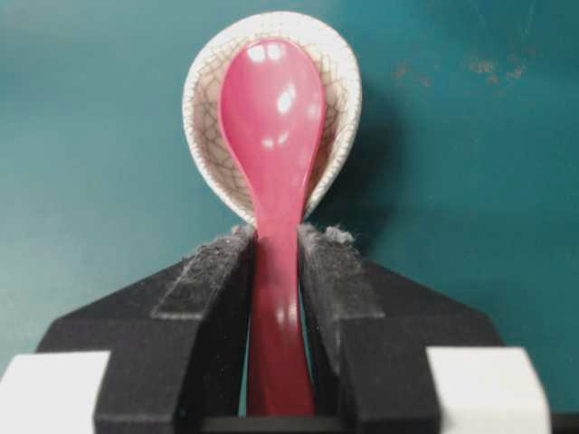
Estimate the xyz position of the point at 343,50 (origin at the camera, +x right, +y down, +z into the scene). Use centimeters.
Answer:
(1.9, -5.7, 19.1)

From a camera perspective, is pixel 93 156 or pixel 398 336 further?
pixel 93 156

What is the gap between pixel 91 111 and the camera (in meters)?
0.24

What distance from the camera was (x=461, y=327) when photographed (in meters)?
0.09

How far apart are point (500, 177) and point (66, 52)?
7.58 inches

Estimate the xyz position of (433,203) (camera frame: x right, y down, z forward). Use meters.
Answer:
(0.050, -0.007, 0.197)

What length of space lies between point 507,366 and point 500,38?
0.605 ft

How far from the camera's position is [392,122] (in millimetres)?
217

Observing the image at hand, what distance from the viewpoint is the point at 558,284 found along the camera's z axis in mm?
177

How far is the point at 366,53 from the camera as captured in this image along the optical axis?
23.6cm

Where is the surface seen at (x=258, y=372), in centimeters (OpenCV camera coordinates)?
(-0.7, 3.6, 14.4)

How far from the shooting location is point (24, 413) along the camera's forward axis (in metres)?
0.07

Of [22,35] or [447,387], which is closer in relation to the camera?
[447,387]

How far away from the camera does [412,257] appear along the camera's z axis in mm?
188

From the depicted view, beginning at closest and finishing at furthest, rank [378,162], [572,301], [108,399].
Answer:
[108,399] < [572,301] < [378,162]

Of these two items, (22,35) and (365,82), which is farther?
(22,35)

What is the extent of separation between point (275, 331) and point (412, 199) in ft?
0.25

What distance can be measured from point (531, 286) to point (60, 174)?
0.17 metres

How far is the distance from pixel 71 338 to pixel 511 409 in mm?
60

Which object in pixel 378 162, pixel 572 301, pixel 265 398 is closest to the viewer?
pixel 265 398

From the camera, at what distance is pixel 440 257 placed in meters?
0.19

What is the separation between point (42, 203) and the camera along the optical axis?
0.22 meters

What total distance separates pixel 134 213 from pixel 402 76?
4.49 inches
